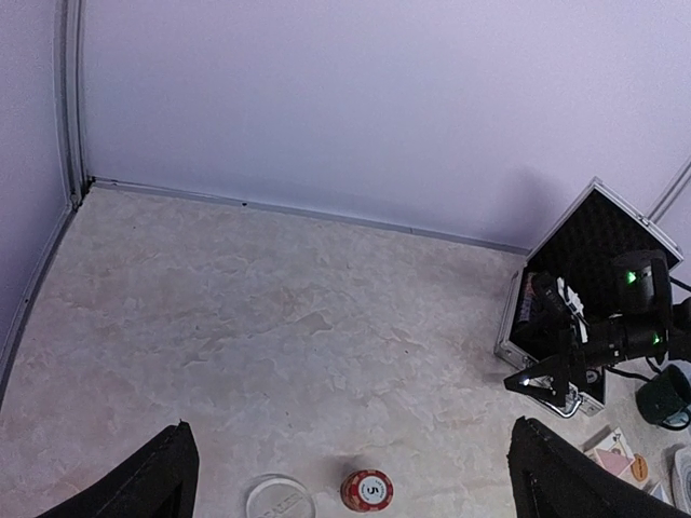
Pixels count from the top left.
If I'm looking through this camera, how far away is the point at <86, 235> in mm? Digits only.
408
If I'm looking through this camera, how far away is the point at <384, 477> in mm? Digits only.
303
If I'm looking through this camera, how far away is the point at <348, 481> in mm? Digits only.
301
